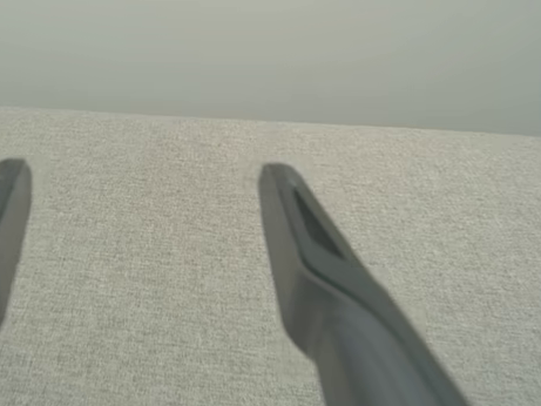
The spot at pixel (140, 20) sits 620mm from the camera.
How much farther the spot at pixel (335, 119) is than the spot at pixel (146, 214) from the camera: 358mm.
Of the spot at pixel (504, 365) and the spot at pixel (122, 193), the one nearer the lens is the spot at pixel (504, 365).
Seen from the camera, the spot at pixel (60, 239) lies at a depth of 319mm.
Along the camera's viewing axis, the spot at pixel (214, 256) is 330mm out.
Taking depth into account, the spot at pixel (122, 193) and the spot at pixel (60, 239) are 58mm apart.
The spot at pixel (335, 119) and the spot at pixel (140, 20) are 255mm apart.
